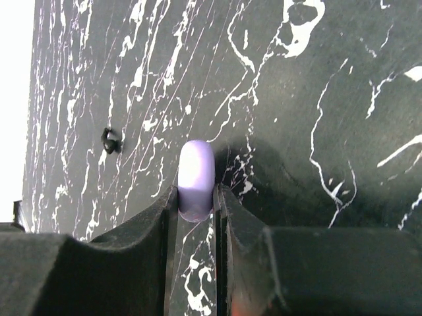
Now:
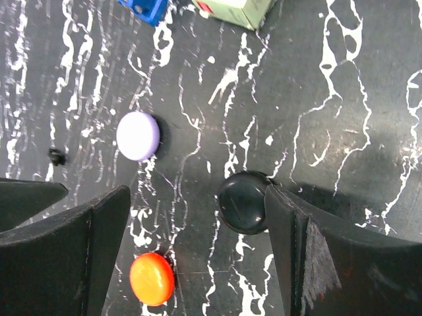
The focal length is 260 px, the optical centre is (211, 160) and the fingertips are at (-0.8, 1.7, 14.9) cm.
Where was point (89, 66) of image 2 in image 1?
[164, 27]
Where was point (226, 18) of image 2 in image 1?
out of view
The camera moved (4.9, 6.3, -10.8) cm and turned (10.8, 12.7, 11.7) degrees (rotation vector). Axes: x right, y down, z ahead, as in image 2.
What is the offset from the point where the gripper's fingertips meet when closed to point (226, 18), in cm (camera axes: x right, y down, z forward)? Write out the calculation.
Match in image 1: out of view, so can't triangulate
Depth: about 20.8 cm
Right of the camera = (x - centre x) * depth / focal length = (226 - 211) * 20.8 / 260 = 1.2 cm
Down from the camera = (y - centre y) * depth / focal length = (18 - 160) * 20.8 / 260 = -11.4 cm
From the fingertips = (right, down, depth) - fingertips = (1.2, -11.4, 20.8) - (-0.8, 1.7, 14.9) = (2.0, -13.1, 5.9) cm
Would closing now pinch that exact spot? no
